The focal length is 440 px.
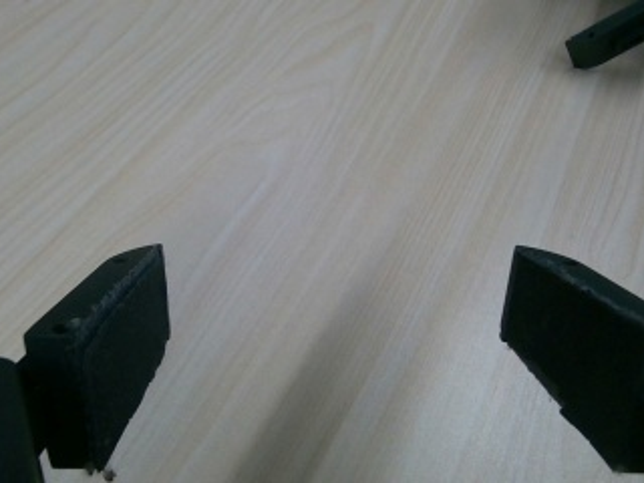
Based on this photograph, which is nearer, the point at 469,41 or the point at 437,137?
the point at 437,137

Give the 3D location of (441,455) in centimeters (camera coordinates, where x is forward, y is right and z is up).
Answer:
(15.7, 4.2, -7.6)

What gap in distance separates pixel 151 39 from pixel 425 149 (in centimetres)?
16.7

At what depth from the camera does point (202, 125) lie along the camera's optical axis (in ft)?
0.711

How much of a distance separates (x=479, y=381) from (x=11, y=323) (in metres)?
0.184

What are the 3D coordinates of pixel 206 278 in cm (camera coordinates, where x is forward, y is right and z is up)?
(17.9, -4.8, -1.5)

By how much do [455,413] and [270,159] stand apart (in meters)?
0.135

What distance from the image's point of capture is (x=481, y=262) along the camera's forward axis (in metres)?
0.195

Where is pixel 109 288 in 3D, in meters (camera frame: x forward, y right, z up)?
(0.073, -0.037, -0.008)

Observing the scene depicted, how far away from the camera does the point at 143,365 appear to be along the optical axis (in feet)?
0.265

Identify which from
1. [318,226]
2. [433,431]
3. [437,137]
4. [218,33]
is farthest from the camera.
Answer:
[218,33]

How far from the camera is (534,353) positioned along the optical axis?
0.090m

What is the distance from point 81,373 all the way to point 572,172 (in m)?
0.233

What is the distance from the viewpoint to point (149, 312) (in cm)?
8.4

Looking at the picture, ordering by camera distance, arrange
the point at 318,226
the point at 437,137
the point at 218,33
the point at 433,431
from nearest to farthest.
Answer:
1. the point at 433,431
2. the point at 318,226
3. the point at 437,137
4. the point at 218,33

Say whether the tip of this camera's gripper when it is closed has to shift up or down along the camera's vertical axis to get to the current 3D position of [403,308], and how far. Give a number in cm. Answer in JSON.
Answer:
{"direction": "down", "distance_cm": 2.0}

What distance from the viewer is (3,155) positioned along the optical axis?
199 millimetres

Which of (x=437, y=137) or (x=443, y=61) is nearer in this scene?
(x=437, y=137)

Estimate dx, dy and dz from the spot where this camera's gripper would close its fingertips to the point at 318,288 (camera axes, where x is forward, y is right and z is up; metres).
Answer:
(0.068, -0.005, -0.012)

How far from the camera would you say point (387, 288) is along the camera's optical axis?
18.5 cm

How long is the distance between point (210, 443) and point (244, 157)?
0.413 ft

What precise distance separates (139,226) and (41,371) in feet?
0.444

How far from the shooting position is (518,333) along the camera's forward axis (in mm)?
95

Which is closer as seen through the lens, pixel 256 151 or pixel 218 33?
pixel 256 151

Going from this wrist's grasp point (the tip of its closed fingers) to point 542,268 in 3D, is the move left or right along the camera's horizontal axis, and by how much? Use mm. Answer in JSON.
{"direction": "right", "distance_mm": 40}

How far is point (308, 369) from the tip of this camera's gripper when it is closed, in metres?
0.067

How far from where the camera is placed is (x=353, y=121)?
226 mm
